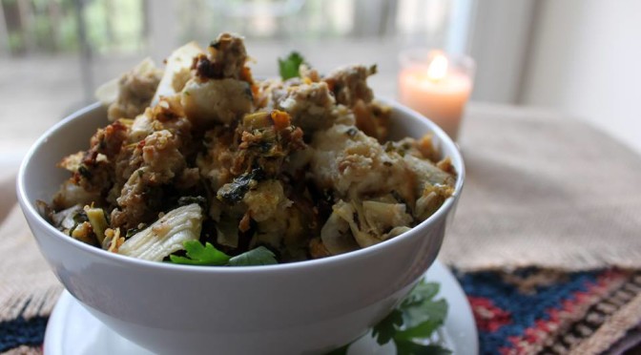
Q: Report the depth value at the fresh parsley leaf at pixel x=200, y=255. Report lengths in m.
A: Depth: 0.296 metres.
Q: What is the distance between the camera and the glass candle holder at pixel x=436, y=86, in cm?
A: Roughly 64.0 centimetres.
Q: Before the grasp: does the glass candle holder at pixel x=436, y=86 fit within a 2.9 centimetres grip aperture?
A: No.
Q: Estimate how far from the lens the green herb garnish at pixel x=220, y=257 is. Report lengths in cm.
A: Estimated at 29.7 centimetres.
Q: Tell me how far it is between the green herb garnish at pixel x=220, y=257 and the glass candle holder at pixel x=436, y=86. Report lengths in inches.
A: 14.6 inches
